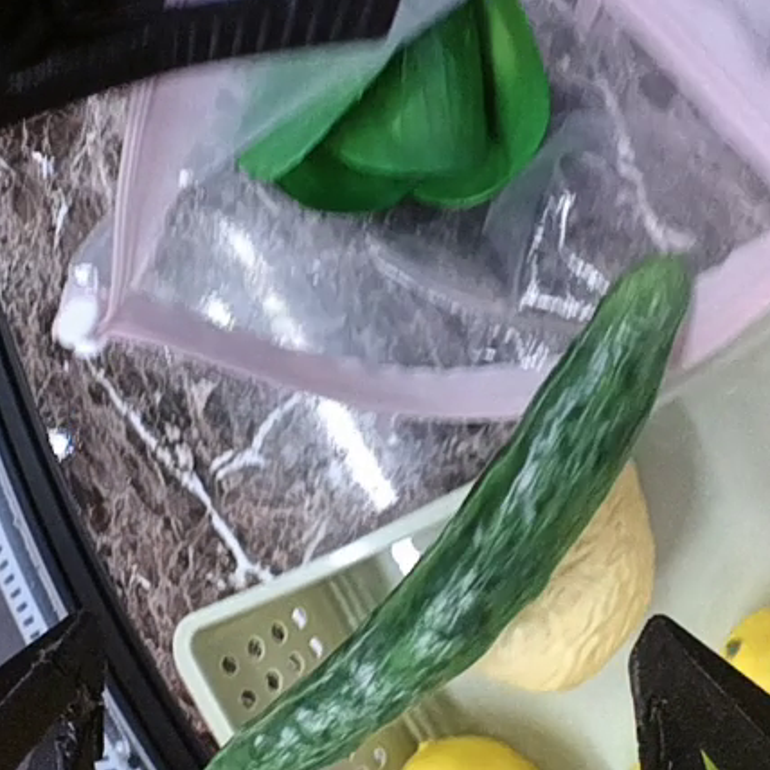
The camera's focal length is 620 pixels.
The distance separating the basket at [751, 452] from the fingertips is 16.8 cm.
In the plane normal to the approach direction, the tool must move to align with the long green vegetable at [538, 493] by 3.4 cm right and 0.9 cm up.
In this image, the lemon at [459, 754] sits on the gripper's right.
